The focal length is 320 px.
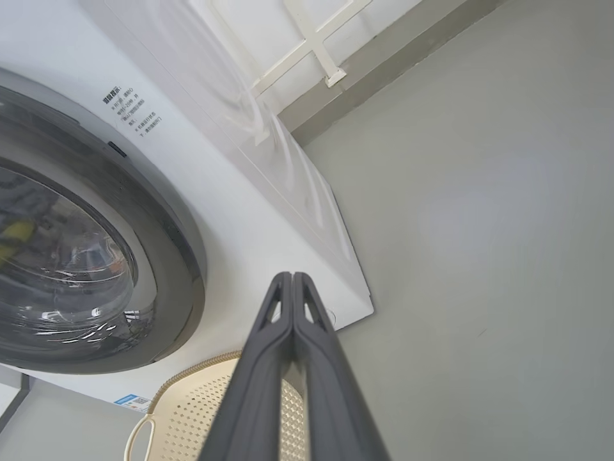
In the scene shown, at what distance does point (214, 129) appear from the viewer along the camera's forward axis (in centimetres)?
32.0

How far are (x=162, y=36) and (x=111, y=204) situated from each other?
0.650 feet

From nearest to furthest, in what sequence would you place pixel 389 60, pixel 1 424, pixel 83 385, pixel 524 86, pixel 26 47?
pixel 26 47
pixel 83 385
pixel 524 86
pixel 389 60
pixel 1 424

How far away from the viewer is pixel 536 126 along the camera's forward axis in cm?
57.5

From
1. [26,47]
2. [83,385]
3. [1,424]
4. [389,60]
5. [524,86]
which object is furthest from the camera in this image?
[1,424]

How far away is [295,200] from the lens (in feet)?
1.480

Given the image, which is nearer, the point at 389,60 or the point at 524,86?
the point at 524,86

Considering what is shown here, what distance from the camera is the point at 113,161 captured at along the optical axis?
25.9 cm

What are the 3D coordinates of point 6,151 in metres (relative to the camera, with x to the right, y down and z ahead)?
(-0.271, -0.072, 0.251)

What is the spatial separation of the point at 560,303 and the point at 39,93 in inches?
23.44

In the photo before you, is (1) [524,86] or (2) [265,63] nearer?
(1) [524,86]

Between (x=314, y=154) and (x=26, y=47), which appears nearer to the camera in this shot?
(x=26, y=47)

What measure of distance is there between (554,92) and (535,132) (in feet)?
0.343

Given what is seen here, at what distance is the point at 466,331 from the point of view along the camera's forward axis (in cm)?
43.8

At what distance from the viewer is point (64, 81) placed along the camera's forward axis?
0.244 m

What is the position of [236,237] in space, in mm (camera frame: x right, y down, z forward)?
(-86, 8, 374)

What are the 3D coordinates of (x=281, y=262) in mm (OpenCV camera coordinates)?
(-34, 43, 410)

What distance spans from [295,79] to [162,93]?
2.924ft

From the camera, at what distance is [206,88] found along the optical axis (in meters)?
0.366

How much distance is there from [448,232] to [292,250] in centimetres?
30.2

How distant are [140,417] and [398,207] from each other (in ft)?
2.688

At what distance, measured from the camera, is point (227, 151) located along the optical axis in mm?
321

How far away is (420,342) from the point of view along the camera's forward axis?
1.529 ft
